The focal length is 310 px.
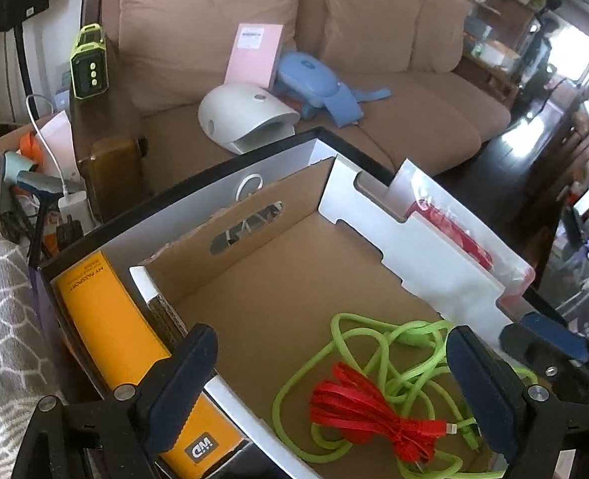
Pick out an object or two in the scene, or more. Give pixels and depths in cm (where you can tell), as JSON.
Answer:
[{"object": "yellow hard-drive box", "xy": [133, 347], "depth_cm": 13.7}, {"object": "open cardboard box", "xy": [284, 262], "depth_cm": 25.0}, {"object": "black outer bin", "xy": [234, 162], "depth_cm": 24.2}, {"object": "bundled red cable", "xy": [364, 412]}, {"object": "brown sofa", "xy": [409, 71], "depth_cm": 120.2}, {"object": "tangled lime-green cable", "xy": [384, 362]}]

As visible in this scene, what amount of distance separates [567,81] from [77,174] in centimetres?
498.5

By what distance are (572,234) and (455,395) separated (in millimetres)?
1073

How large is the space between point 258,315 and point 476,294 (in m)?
0.164

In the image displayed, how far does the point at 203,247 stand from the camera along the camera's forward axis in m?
0.200

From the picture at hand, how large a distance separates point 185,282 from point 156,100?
596mm

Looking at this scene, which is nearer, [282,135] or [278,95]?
[282,135]

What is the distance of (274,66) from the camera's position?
66.6cm

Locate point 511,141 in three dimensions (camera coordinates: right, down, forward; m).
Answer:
(1.951, -0.923, 2.220)

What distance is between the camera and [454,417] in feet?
0.597

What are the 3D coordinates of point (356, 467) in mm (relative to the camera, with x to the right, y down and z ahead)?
(35, 147, 158)

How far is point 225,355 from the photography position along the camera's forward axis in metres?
0.197

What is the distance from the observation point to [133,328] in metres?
0.143

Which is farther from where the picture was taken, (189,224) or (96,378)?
(189,224)

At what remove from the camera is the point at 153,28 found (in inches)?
21.04

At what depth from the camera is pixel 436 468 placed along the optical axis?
157mm

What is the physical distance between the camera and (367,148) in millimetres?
747

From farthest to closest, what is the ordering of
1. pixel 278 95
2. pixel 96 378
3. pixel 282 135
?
pixel 278 95 > pixel 282 135 > pixel 96 378
